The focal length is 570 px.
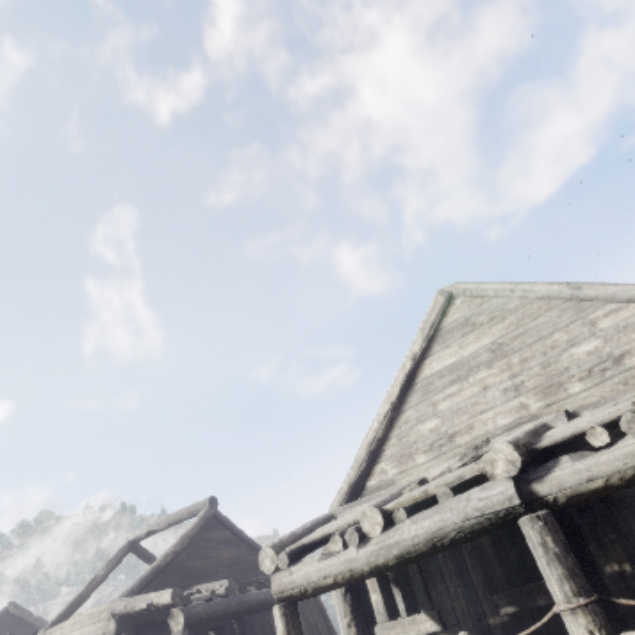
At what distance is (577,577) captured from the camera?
7.15 m

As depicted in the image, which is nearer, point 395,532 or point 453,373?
point 395,532

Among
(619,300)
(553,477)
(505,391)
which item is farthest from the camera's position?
(505,391)

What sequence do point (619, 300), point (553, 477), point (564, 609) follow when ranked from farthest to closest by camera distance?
point (619, 300) → point (553, 477) → point (564, 609)

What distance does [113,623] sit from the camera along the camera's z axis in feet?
46.4

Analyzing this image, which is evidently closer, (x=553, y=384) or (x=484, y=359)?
(x=553, y=384)

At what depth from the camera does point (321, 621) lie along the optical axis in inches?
828

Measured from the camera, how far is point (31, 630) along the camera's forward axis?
2520 centimetres

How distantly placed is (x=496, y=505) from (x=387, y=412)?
4.18 meters

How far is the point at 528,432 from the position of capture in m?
8.90

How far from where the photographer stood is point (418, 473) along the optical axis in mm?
11359

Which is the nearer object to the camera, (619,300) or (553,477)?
(553,477)

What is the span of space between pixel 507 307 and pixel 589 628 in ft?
17.9

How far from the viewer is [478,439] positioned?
10.8 m

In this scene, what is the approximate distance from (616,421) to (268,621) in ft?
47.7

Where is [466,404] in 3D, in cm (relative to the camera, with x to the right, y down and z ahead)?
(261, 163, 1105)

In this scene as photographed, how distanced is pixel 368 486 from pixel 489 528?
4319 millimetres

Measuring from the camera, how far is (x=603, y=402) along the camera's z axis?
31.7 feet

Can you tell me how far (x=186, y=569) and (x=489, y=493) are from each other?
1271 centimetres

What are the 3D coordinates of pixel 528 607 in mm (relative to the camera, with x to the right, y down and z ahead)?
(3096, 4441, 9244)

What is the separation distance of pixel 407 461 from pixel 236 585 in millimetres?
7357

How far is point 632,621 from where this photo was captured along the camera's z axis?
8337mm

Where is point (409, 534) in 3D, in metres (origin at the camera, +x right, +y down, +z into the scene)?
(1.23, 3.13, 8.43)
